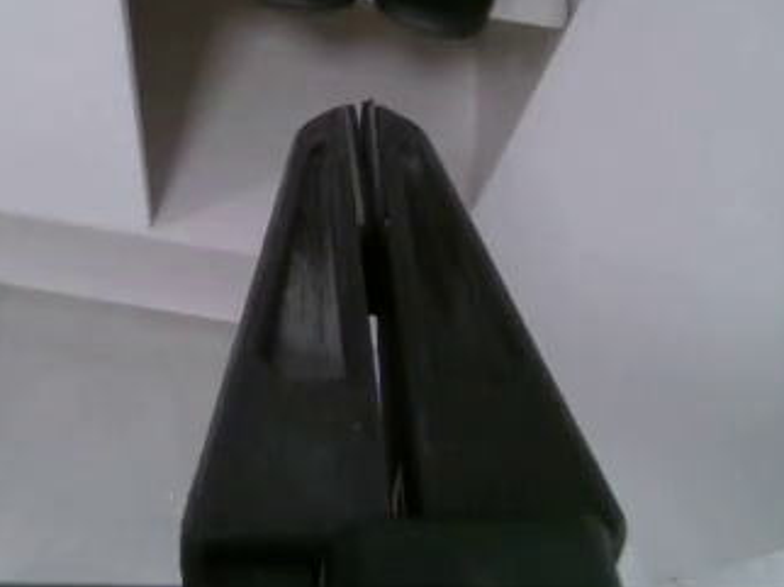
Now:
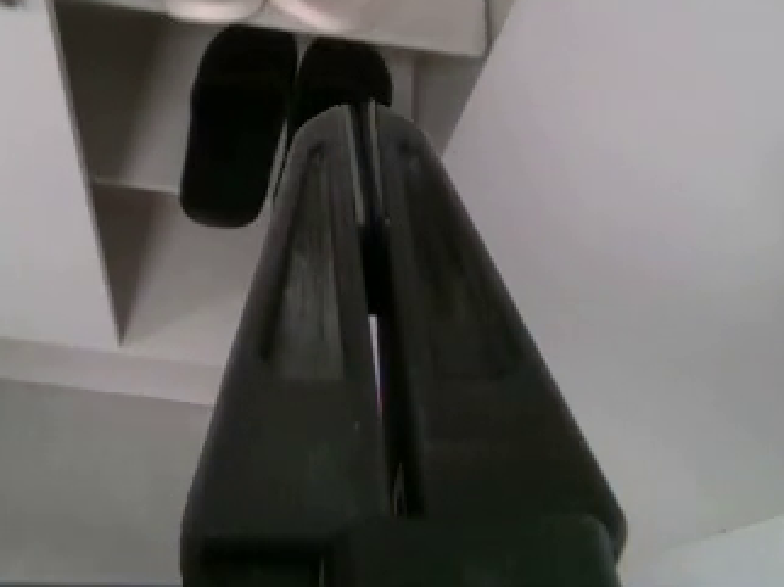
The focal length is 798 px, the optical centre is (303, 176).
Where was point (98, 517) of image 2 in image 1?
[107, 453]
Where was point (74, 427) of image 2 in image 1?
[82, 345]
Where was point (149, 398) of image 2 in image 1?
[176, 315]
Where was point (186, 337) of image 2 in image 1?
[224, 223]
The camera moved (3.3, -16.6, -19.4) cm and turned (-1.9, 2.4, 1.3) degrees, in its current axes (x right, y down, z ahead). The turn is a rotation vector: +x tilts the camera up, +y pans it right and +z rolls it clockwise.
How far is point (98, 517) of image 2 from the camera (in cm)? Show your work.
Match in image 1: (107, 453)
Lens distortion: small
Corrected for the turn = (107, 453) rotated by (1.9, -2.4, -1.3) degrees = (80, 431)
Disparity in y = 431 - 517 = -86 px
Pixels from centre = 431 - 176 = 255 px
Depth = (focal length * move down - pixels from centre * move ahead) / disparity = (798 * (-16.6) - 255 * (-19.4)) / (-86) = (-13246.8 - (-4947)) / (-86) = -8299.8 / (-86) = 96.5 cm
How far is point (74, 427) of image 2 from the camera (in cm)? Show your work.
Match in image 1: (82, 345)
Lens distortion: small
Corrected for the turn = (82, 345) rotated by (1.9, -2.4, -1.3) degrees = (51, 325)
Disparity in y = 325 - 427 = -102 px
Pixels from centre = 325 - 176 = 149 px
Depth = (focal length * move down - pixels from centre * move ahead) / disparity = (798 * (-16.6) - 149 * (-19.4)) / (-102) = (-13246.8 - (-2890.6)) / (-102) = -10356.2 / (-102) = 101.5 cm
